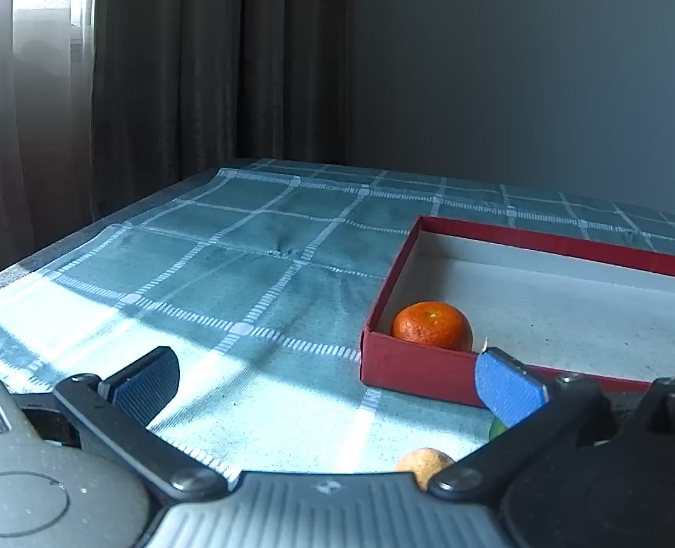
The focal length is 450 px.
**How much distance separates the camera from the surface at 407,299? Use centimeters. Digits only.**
31.2

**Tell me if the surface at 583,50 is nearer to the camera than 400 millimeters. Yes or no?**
No.

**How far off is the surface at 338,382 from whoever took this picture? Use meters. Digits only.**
0.236

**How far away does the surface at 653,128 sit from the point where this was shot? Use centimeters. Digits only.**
91.5

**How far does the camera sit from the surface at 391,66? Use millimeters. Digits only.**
1214

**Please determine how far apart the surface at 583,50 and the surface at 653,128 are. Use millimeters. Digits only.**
275

